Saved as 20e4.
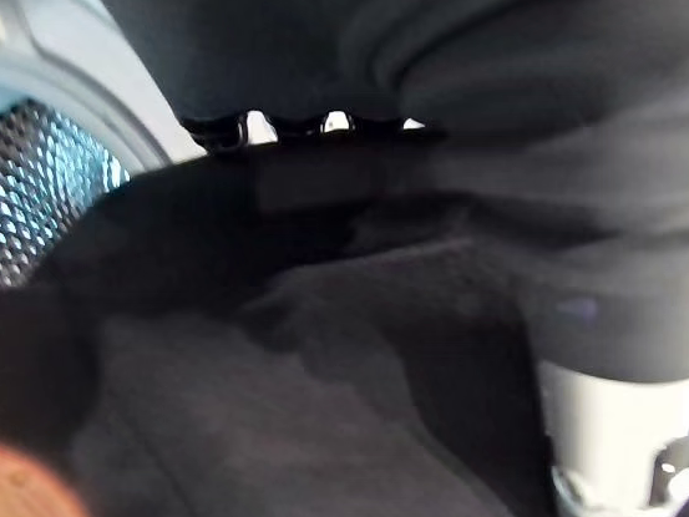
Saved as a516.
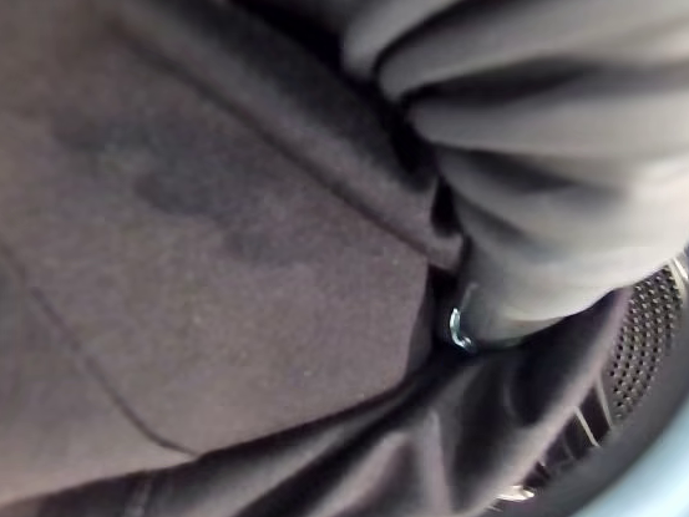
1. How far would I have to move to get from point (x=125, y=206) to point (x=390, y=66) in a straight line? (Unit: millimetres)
The distance of point (x=125, y=206) from point (x=390, y=66) is about 48 mm.
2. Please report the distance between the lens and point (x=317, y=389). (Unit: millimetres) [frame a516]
Measured from the camera, point (x=317, y=389) is 75 mm away.
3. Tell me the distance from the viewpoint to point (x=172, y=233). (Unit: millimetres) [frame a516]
The distance between the lens and point (x=172, y=233) is 68 mm.
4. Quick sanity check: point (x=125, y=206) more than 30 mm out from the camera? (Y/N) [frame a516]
Y
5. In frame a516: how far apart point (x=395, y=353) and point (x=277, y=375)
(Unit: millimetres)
Taking depth into account, point (x=395, y=353) and point (x=277, y=375) are 24 mm apart.
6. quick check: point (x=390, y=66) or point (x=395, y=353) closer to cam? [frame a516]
In the comparison between point (x=390, y=66) and point (x=395, y=353), the closer to the camera is point (x=390, y=66).
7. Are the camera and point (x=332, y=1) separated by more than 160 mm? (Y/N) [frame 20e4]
N
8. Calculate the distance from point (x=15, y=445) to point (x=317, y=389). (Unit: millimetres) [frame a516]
The vector from point (x=15, y=445) to point (x=317, y=389) has a length of 51 mm.
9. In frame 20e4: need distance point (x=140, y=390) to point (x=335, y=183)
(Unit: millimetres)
The direct distance between point (x=140, y=390) and point (x=335, y=183) works out to 62 mm.
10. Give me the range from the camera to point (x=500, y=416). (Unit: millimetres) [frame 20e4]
The scene depth at point (x=500, y=416) is 83 mm.
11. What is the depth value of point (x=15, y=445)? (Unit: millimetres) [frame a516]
Point (x=15, y=445) appears at a camera distance of 64 mm.
